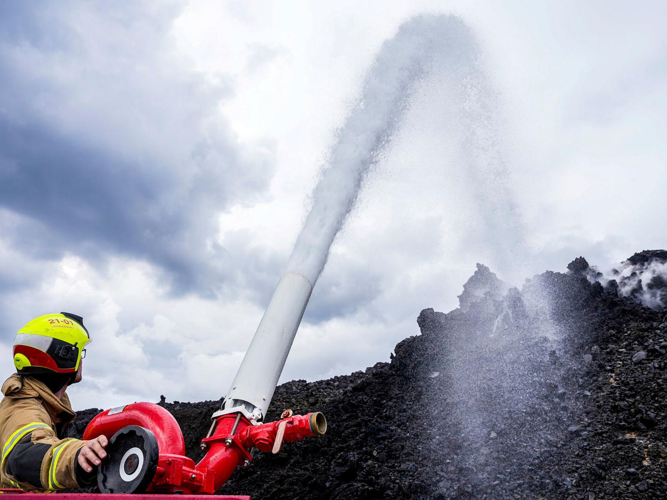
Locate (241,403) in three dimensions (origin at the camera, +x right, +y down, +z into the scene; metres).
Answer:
(-1.07, 1.78, 5.47)

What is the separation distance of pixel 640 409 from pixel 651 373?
3.71ft

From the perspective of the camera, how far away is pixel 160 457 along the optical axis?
3491 millimetres

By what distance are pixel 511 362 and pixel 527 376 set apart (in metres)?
0.61

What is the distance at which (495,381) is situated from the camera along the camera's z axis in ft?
30.3

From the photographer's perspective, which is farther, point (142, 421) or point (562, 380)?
point (562, 380)

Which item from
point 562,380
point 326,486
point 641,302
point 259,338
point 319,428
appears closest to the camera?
point 319,428

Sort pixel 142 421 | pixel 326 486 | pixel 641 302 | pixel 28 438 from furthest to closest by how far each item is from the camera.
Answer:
pixel 641 302
pixel 326 486
pixel 142 421
pixel 28 438

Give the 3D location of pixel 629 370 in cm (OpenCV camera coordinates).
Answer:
(526, 215, 862)

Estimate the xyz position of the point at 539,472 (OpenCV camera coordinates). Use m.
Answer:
(2.85, 3.10, 6.70)

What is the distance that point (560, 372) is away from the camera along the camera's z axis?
903 centimetres

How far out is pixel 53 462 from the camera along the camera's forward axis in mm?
2806

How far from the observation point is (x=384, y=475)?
7.18 metres

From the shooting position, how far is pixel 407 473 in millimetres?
7186

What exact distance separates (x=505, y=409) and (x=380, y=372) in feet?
10.8

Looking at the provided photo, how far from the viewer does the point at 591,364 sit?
29.7 feet

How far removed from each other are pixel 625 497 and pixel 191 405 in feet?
37.2

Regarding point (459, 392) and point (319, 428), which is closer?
point (319, 428)

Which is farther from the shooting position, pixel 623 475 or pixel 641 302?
pixel 641 302

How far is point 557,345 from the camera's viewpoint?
391 inches

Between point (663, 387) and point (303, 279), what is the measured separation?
6.22 meters

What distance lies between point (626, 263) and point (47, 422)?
42.6 feet

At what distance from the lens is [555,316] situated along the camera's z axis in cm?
1104
